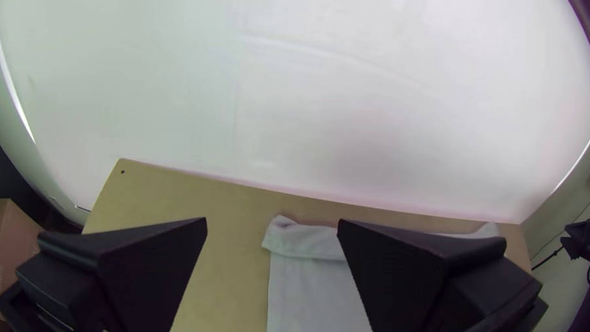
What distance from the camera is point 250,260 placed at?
279 millimetres

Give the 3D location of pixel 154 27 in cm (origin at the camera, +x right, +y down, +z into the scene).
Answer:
(-15.9, -16.4, 18.9)

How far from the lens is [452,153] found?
0.322 m

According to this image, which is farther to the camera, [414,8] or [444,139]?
[444,139]

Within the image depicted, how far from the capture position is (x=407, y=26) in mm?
194

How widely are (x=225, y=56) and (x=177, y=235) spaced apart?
0.217 meters

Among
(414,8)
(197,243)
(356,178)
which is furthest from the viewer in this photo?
(356,178)

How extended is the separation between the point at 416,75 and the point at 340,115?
11.5cm

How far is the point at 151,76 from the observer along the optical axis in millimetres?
235

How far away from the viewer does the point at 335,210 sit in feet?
1.191

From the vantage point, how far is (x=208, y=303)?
22.7 centimetres

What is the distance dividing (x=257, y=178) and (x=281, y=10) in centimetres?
25.7

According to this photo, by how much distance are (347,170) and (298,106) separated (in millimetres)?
140

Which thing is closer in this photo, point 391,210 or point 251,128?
point 251,128

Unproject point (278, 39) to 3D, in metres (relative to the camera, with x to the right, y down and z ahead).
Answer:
(-0.015, -0.134, 0.214)

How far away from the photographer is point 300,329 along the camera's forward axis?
23.0cm

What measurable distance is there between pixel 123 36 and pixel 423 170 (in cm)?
50.2

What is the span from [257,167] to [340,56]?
210mm

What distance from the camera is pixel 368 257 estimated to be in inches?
3.12

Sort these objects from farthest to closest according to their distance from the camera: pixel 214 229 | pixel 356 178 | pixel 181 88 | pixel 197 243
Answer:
pixel 356 178 > pixel 214 229 > pixel 181 88 > pixel 197 243

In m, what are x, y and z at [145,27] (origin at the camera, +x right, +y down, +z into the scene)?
(-0.172, -0.167, 0.186)

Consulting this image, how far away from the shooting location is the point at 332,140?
31.5cm
